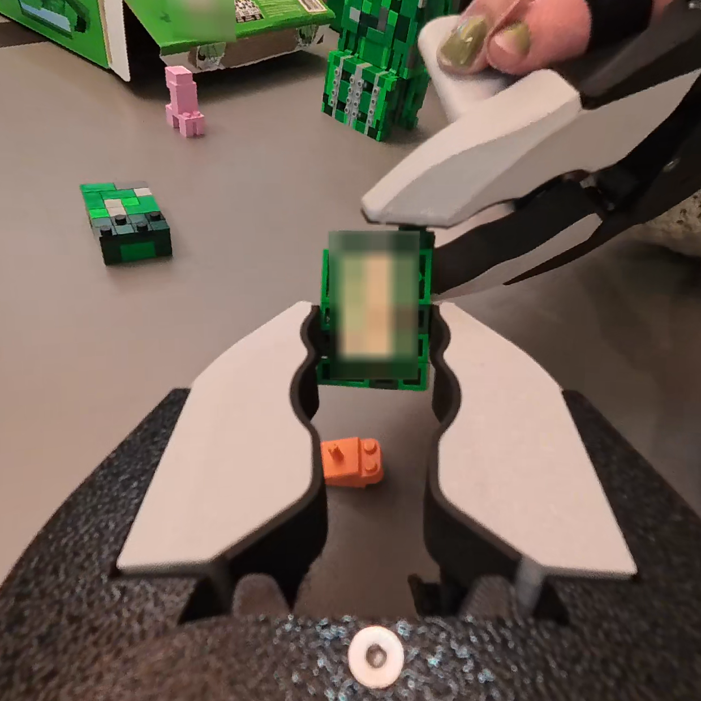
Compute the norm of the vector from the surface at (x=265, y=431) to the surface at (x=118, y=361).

About 5.5 inches

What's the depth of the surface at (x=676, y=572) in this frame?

About 2.4 inches

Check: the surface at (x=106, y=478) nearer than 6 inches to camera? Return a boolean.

True

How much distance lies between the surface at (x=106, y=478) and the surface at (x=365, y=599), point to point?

About 4.2 inches

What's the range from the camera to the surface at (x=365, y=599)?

About 6.0 inches

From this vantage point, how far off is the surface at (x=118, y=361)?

About 7.7 inches

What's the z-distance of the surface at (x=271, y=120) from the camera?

About 14.9 inches

